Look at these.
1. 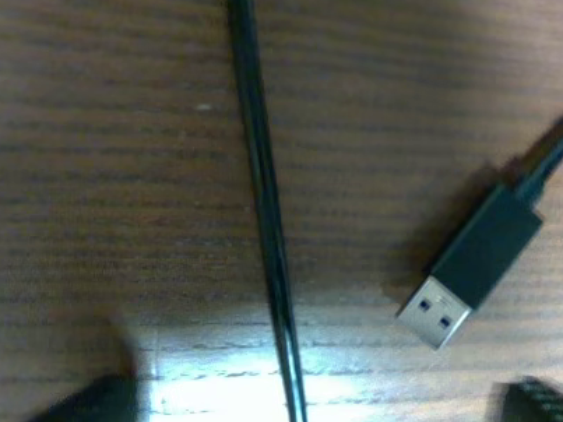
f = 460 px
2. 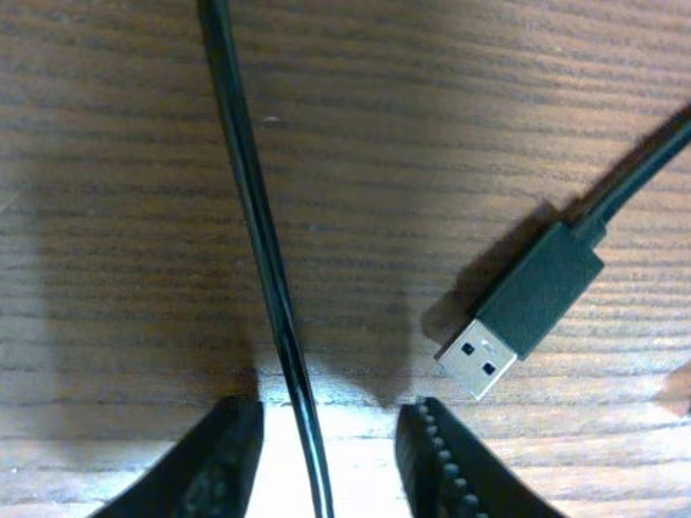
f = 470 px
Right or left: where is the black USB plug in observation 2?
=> right
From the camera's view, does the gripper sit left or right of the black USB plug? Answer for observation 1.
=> left
